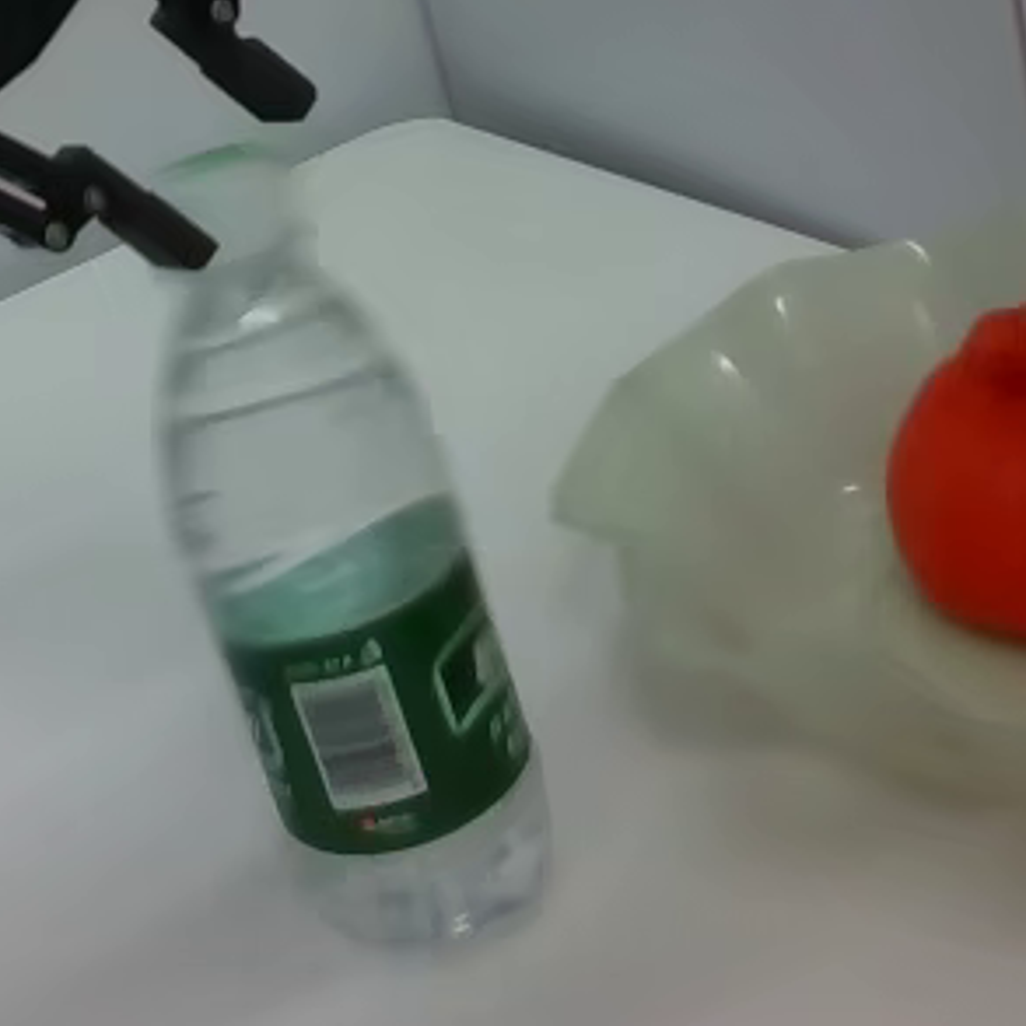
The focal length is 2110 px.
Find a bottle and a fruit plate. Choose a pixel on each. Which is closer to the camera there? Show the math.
Bottle: at (313, 505), depth ≈ 43.5 cm
Fruit plate: at (723, 463), depth ≈ 55.6 cm
Depths: 43.5 < 55.6
Closer to the camera: bottle
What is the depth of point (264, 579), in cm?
44.0
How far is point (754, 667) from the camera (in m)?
0.475
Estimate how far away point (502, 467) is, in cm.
65.3
